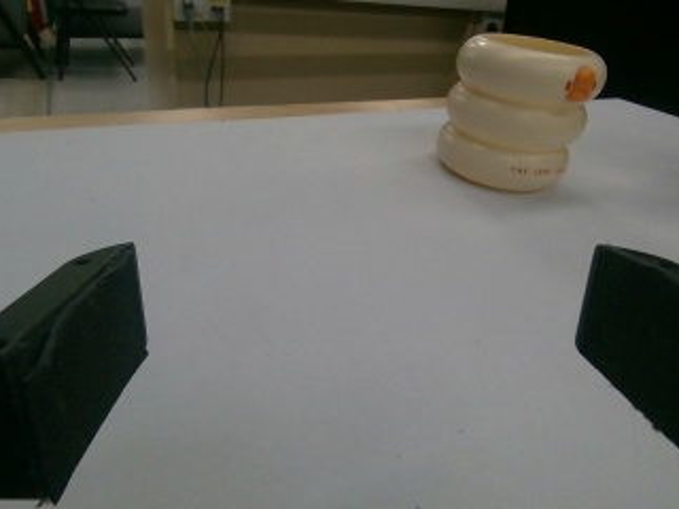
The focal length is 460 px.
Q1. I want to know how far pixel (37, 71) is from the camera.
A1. Approximately 286.0 cm

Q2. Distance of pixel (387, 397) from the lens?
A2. Approximately 18.4 cm

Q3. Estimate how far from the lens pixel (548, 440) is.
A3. Approximately 17.8 cm

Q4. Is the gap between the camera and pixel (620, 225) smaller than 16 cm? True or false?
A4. False

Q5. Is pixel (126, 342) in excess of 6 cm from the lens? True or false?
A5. True

